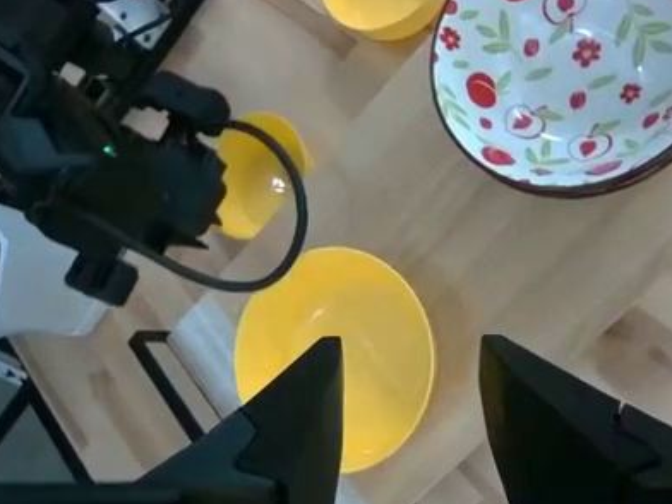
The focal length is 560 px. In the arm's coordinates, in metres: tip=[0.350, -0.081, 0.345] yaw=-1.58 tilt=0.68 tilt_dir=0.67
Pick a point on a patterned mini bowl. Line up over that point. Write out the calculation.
Patterned mini bowl: at (585, 50)
Spot straight below the gripper: (597, 360)
Gap right in the image ≈ 0.019 m (measured in the arm's xy plane; from this camera angle, the point appears left of the landing spot)
Gap up in the image ≈ 0.147 m
Image right, in the arm's axes = (cos(yaw), sin(yaw)) = (cos(-1.58), sin(-1.58)) = (-0.009, -1.000)
Image up, in the arm's axes = (-sin(yaw), cos(yaw)) = (1.000, -0.009)
Move = gap right × image right + gap up × image up = 0.019 × (-0.009, -1.000) + 0.147 × (1.000, -0.009) = (0.147, -0.020) m
Target = tip + move = (0.350, -0.081) + (0.147, -0.020) = (0.497, -0.101) m
Distance to move = √(0.147² + (-0.020)²) = 0.148 m
Already lined up (within 0.02 m)? 0.148 ≥ 0.02, so no
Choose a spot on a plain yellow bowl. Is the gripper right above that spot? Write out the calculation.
Plain yellow bowl: at (345, 299)
Spot straight below the gripper: (597, 360)
Gap right in the image ≈ -0.122 m
Gap up in the image ≈ 0.035 m
Image right, in the arm's axes = (cos(yaw), sin(yaw)) = (cos(-1.58), sin(-1.58)) = (-0.009, -1.000)
Image up, in the arm's axes = (-sin(yaw), cos(yaw)) = (1.000, -0.009)
Move = gap right × image right + gap up × image up = -0.122 × (-0.009, -1.000) + 0.035 × (1.000, -0.009) = (0.036, 0.122) m
Target = tip + move = (0.350, -0.081) + (0.036, 0.122) = (0.386, 0.041) m
Distance to move = √(0.036² + 0.122²) = 0.127 m
Lined up (within 0.02 m)? 0.127 ≥ 0.02, so no
